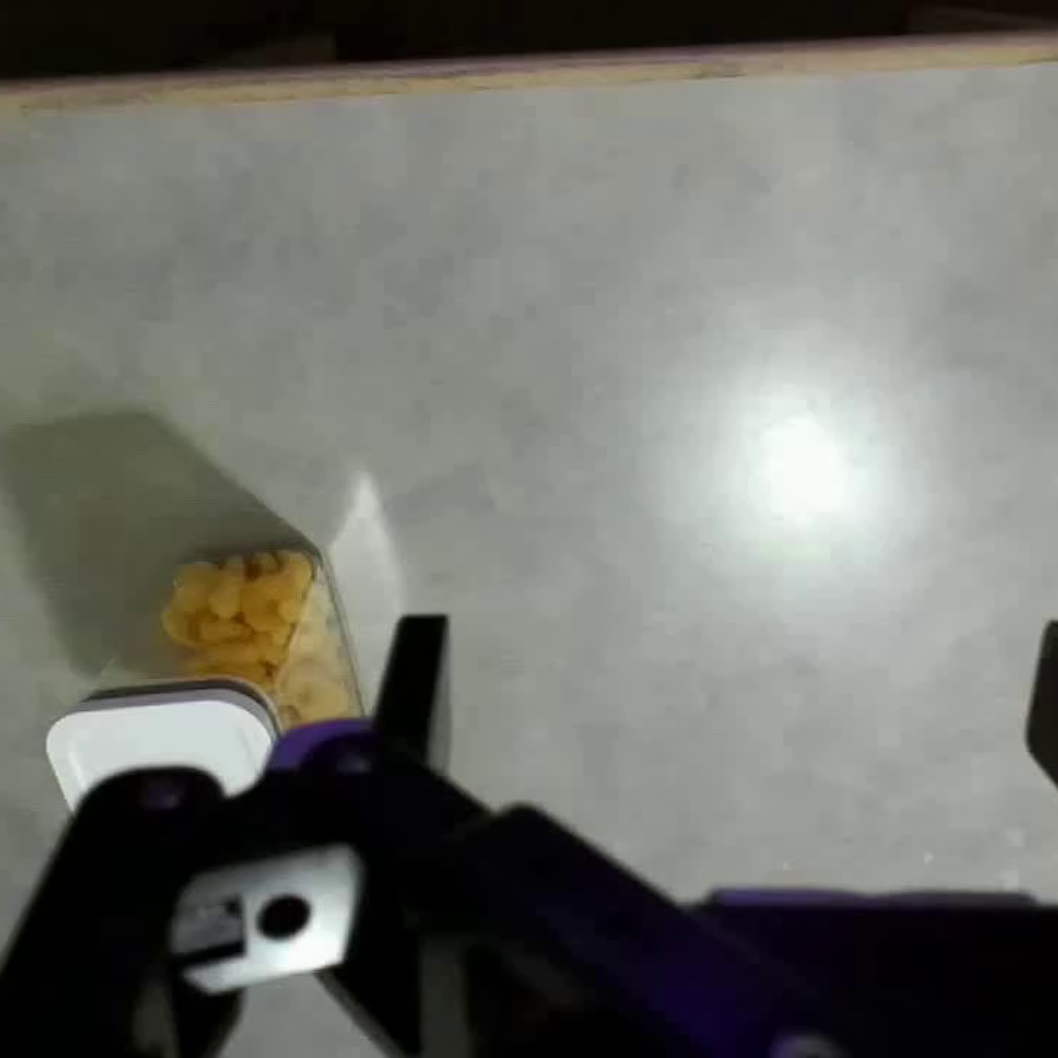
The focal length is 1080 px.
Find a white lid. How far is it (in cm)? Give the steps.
Position in the image: (199, 725)
Edges: (48, 752), (273, 736)
Apparent size = √((273 - 48)² + (752 - 736)²) = 226 px
True size ≈ 10.4 cm
Distance = focal length × true size / apparent size = 1080 × 10.4 / 226 = 49.7 cm
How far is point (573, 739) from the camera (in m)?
0.68
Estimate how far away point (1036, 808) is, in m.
0.70
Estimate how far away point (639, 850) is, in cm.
72.7
